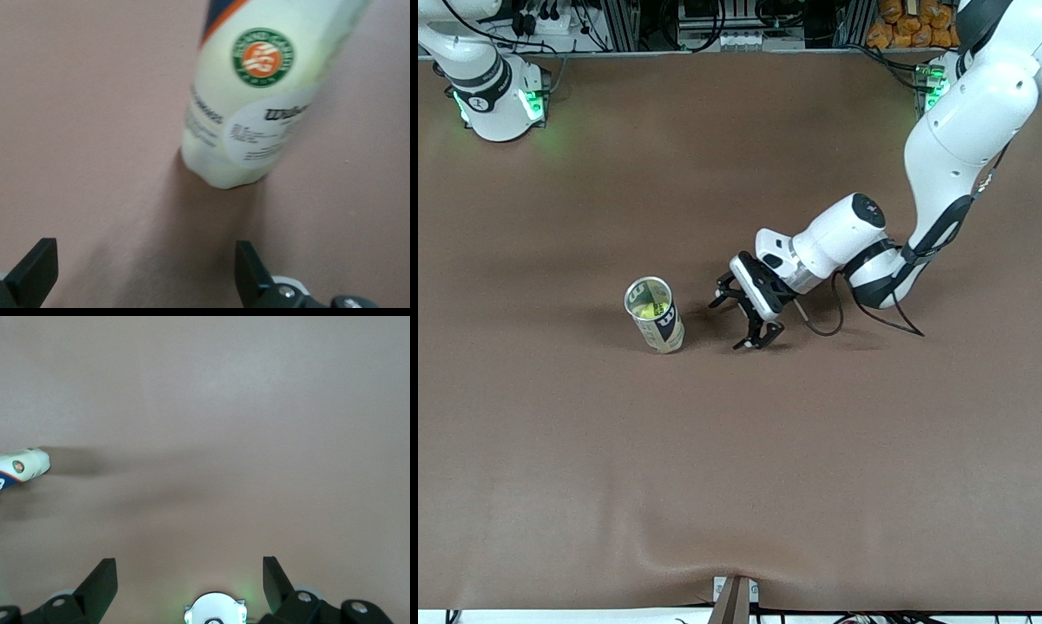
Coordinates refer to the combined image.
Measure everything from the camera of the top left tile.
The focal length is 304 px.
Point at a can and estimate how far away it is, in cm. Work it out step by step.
Pixel: (265, 88)
Endpoints: (207, 10), (320, 79)
Apparent span = sqrt((320 - 207)**2 + (79 - 10)**2) = 132 px
Real span ~ 6.2 cm
Depth = focal length * real span / apparent span = 304 * 6.2 / 132 = 14.3 cm
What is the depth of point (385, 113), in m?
0.30
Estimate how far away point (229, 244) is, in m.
0.20
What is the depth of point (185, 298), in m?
0.18
